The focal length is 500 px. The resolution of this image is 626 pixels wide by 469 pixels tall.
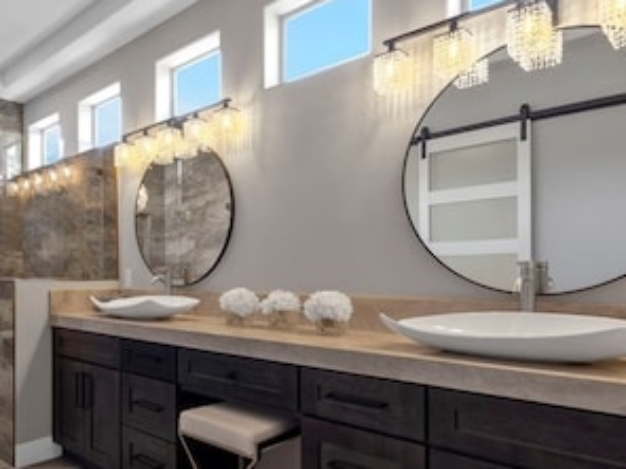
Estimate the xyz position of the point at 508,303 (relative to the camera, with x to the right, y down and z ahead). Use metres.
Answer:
(0.67, 0.27, 2.06)

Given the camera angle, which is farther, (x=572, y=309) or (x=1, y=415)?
(x=1, y=415)

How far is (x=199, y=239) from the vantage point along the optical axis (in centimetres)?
296

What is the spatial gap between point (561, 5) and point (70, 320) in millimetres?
2630

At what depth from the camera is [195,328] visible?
7.26 ft

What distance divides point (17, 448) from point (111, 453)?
726 mm

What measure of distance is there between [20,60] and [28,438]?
2.95m

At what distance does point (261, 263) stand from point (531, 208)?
49.0 inches

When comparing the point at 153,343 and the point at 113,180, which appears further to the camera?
the point at 113,180

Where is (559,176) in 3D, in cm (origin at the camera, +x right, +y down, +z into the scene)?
(79, -18, 203)

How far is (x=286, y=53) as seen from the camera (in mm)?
2841

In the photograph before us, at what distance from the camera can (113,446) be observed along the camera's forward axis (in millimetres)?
2372

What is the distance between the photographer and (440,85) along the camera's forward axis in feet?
7.43

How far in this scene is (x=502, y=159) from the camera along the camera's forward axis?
213 cm

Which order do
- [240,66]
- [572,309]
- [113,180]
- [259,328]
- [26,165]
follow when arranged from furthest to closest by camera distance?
[26,165] > [113,180] > [240,66] > [259,328] > [572,309]

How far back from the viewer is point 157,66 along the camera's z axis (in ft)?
10.7

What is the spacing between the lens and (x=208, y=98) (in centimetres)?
313

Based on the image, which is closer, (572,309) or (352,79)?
(572,309)

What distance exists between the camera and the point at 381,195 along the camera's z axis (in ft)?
7.74

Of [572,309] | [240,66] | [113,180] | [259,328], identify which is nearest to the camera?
[572,309]

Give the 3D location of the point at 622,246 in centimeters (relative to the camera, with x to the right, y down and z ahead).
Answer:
(93, 6, 191)

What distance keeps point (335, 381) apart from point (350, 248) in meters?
0.84

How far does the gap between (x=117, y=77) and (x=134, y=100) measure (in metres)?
0.30
